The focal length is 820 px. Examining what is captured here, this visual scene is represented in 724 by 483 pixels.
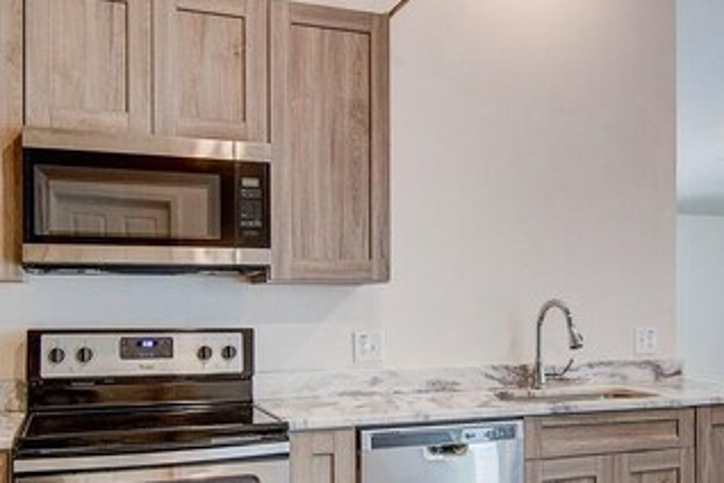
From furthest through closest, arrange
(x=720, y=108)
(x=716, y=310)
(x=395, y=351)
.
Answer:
(x=716, y=310) → (x=720, y=108) → (x=395, y=351)

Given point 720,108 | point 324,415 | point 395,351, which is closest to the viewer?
point 324,415

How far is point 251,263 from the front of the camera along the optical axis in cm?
269

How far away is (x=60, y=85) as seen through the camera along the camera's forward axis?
103 inches

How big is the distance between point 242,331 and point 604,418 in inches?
51.8

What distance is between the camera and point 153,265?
258cm

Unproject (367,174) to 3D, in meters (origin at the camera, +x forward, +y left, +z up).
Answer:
(2.91, -0.02, 0.23)

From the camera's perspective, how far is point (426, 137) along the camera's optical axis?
331cm

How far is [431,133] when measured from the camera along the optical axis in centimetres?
332

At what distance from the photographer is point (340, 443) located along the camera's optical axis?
8.38 ft

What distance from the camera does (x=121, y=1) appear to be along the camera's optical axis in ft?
8.81

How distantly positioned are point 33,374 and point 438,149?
169cm

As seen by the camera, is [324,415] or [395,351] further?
[395,351]

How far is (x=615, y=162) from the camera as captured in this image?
360cm

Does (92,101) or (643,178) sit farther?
(643,178)

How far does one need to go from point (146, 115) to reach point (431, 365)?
1412 millimetres

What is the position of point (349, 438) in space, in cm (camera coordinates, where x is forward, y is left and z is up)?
(256, 4, -62)

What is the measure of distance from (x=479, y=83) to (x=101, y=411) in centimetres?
192

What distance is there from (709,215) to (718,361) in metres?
1.82

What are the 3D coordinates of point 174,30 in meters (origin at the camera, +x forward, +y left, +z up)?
(2.72, 0.59, 0.66)

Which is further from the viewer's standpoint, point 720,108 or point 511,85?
point 720,108

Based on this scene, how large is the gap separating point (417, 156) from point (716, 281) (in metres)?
7.93

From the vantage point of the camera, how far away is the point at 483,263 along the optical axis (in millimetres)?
3351
